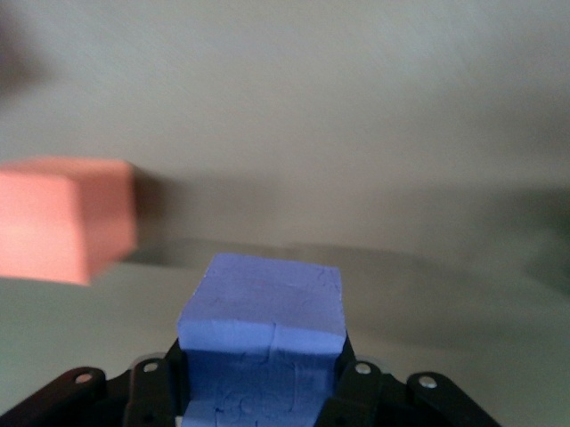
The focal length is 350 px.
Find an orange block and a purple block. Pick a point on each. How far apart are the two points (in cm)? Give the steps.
Orange block: at (68, 224), depth ≈ 17.5 cm
Purple block: at (262, 329), depth ≈ 12.0 cm
Gap in the image plane ≈ 11.0 cm
Depth gap = 17.5 − 12.0 = 5.5 cm
Distance = √(gap in the image plane² + depth gap²) = √(11.0² + 5.5²) = 12.3 cm
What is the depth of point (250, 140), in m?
0.222
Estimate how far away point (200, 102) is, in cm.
21.8
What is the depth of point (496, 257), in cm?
23.1
